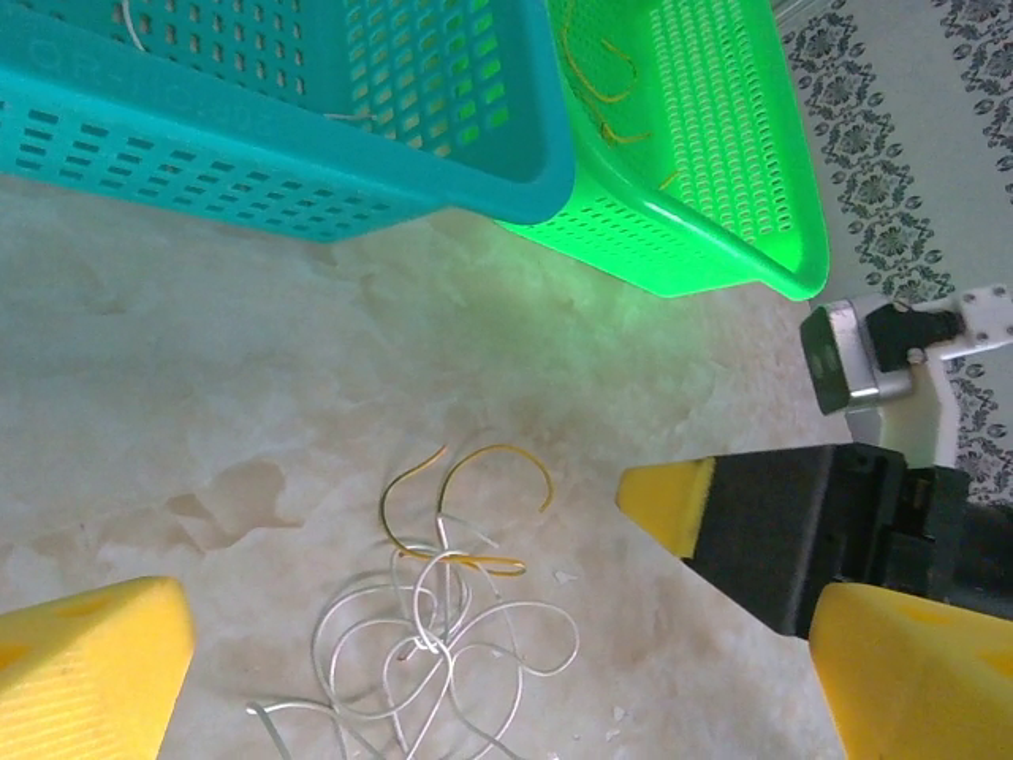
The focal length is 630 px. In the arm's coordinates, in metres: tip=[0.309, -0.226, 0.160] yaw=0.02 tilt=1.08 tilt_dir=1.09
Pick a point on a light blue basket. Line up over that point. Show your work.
Light blue basket: at (206, 125)
Spot straight below the gripper: (188, 635)
Offset right in the image ≈ -0.049 m (measured parallel to the ground, though from here the point appears right of the landing spot)
Offset up in the image ≈ 0.094 m
Image right, in the arm's axes = (cos(yaw), sin(yaw)) = (cos(0.02), sin(0.02)) = (1.000, 0.020)
Image up, in the arm's axes = (-sin(yaw), cos(yaw)) = (-0.020, 1.000)
Move = offset right × image right + offset up × image up = -0.049 × (1.000, 0.020) + 0.094 × (-0.020, 1.000) = (-0.051, 0.093) m
Goal = tip + move = (0.309, -0.226) + (-0.051, 0.093) = (0.258, -0.133) m
Distance to move = √((-0.051)² + 0.093²) = 0.106 m
Lined up to begin with (within 0.02 m)? 0.106 ≥ 0.02, so no
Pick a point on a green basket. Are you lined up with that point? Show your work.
Green basket: at (701, 181)
Spot straight below the gripper: (188, 635)
Offset right in the image ≈ 0.281 m
Offset up in the image ≈ 0.320 m
Image right, in the arm's axes = (cos(yaw), sin(yaw)) = (cos(0.02), sin(0.02)) = (1.000, 0.020)
Image up, in the arm's axes = (-sin(yaw), cos(yaw)) = (-0.020, 1.000)
Move = offset right × image right + offset up × image up = 0.281 × (1.000, 0.020) + 0.320 × (-0.020, 1.000) = (0.275, 0.326) m
Goal = tip + move = (0.309, -0.226) + (0.275, 0.326) = (0.584, 0.100) m
Distance to move = √(0.275² + 0.326²) = 0.426 m
Lined up (within 0.02 m)? 0.426 ≥ 0.02, so no
